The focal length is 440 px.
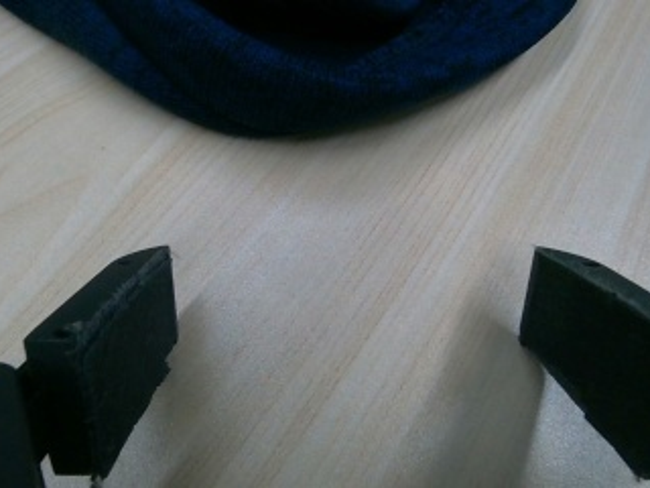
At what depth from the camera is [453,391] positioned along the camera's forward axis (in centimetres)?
10.1

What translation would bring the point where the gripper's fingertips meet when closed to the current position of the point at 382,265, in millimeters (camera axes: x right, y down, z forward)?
(8, -1, 2)

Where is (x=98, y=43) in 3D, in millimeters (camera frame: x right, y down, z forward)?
(-74, -65, 140)

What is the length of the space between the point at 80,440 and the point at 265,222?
7.1cm

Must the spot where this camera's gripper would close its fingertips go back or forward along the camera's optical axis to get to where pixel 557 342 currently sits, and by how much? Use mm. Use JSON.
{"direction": "back", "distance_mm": 30}

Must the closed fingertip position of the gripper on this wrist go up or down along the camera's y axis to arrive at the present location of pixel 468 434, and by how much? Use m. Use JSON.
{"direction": "down", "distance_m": 0.035}

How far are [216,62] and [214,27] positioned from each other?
0.43 inches

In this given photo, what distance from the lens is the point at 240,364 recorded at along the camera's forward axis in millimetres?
102

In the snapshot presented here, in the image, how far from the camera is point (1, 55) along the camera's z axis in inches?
5.76

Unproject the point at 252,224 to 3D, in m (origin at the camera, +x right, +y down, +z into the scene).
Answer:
(-0.020, -0.005, 0.119)

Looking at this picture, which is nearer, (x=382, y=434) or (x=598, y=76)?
(x=382, y=434)

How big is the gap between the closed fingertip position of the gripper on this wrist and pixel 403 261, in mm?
14

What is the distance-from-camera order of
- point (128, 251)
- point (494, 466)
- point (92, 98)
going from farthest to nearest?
point (92, 98) → point (128, 251) → point (494, 466)

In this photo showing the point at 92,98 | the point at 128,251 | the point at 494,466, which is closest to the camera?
the point at 494,466

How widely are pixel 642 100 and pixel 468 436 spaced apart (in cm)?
12.6

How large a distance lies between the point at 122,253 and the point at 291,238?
0.045m

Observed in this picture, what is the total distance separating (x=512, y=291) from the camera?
113 mm

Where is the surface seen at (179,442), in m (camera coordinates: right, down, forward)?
(-0.031, 0.043, 0.093)

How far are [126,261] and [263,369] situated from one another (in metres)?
0.040

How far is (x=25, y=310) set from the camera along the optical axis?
0.105 meters

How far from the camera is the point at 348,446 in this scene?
0.095m

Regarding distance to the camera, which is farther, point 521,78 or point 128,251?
point 521,78

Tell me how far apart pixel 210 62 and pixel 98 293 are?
0.086m

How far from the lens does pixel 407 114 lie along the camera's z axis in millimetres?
140

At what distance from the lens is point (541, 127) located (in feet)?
0.460

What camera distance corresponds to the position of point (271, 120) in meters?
0.130

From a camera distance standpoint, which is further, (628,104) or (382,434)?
(628,104)
